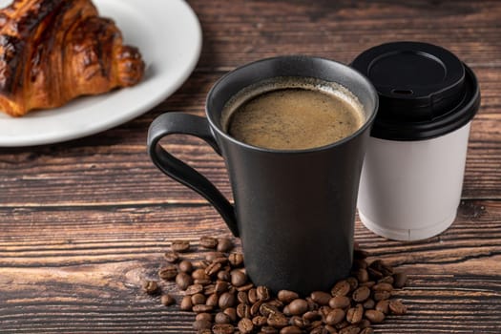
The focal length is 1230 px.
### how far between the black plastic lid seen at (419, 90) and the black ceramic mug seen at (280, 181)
4.1 inches

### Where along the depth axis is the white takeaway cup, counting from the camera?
27.9 inches

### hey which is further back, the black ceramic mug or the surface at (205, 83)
the surface at (205, 83)

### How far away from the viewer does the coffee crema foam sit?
27.4 inches

